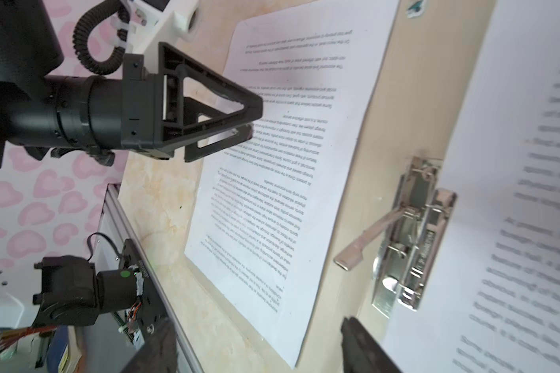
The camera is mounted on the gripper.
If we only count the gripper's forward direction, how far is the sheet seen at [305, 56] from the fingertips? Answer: 21.2 centimetres
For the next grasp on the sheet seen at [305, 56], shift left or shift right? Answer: right
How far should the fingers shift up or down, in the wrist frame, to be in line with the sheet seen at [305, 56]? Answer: up 7.4 centimetres
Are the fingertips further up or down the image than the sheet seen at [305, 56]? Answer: down
